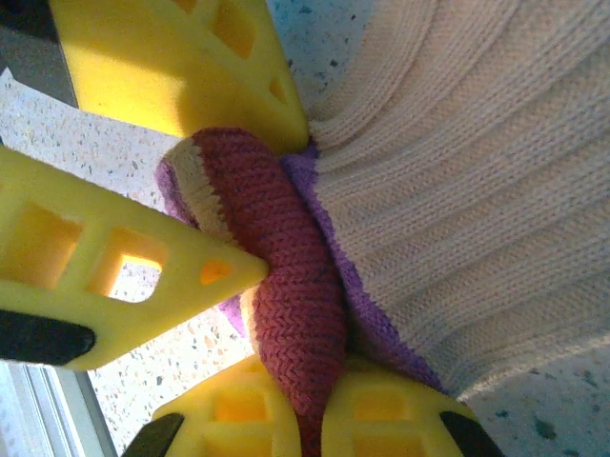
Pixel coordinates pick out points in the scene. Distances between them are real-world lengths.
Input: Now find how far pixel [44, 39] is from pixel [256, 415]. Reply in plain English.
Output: Pixel [256, 415] and pixel [44, 39] are 8.8 cm apart.
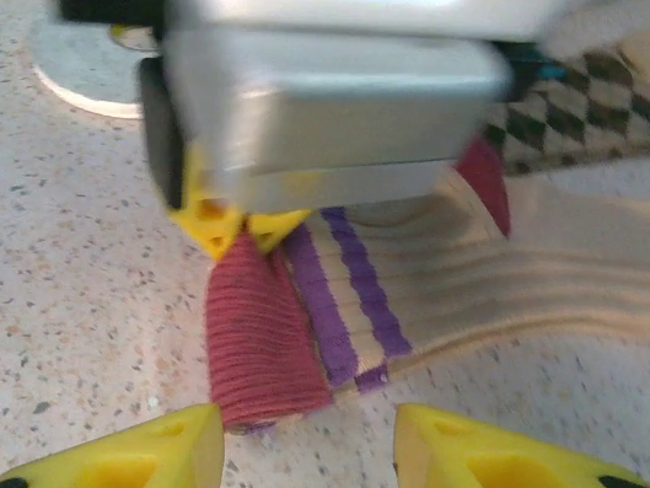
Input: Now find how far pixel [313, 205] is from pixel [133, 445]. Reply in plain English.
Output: Pixel [133, 445] and pixel [313, 205] are 4.6 cm apart.
